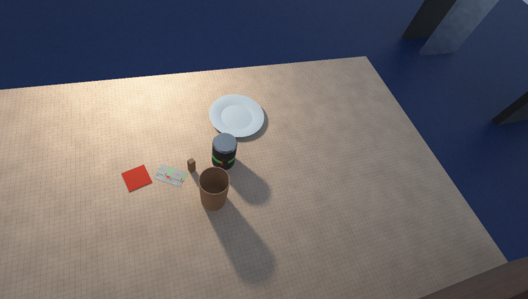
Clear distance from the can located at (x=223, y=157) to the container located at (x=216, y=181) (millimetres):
60
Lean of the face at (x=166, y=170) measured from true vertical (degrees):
90
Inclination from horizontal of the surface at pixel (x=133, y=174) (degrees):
0
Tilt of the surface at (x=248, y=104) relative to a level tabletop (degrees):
18
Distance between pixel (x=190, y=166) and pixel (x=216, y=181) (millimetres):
92
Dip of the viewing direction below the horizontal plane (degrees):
56
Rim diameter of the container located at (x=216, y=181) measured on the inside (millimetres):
79
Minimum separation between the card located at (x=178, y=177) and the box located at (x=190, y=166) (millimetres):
7
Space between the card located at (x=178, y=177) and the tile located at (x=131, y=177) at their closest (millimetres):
9
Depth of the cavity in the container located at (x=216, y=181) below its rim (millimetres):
119
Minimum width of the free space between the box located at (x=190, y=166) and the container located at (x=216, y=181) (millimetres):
72
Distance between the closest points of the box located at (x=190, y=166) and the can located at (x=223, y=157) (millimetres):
56
